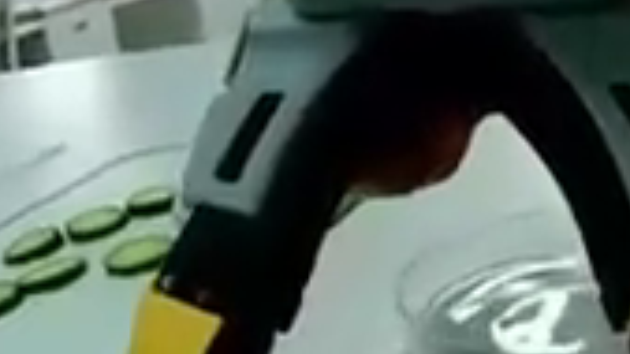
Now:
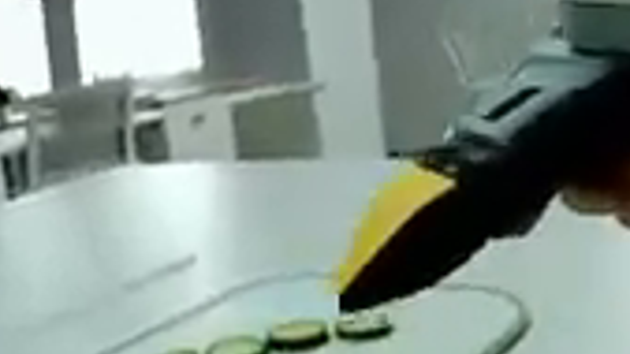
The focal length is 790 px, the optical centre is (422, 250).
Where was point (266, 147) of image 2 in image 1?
[147, 41]
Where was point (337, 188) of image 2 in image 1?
[204, 66]
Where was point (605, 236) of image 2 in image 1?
hidden
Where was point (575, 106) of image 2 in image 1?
moved
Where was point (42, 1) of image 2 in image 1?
out of view
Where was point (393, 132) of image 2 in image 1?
hidden
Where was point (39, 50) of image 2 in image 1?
out of view
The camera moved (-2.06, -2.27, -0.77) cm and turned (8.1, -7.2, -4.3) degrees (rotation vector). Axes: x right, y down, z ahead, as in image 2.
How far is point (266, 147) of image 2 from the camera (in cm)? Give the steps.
Same point in image 1: (147, 41)
Lens distortion: too large to triangulate
Depth by eye ~ 425.4 cm
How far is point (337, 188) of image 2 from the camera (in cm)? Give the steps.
Same point in image 1: (204, 66)
Lens distortion: too large to triangulate
Depth by eye ~ 87.9 cm
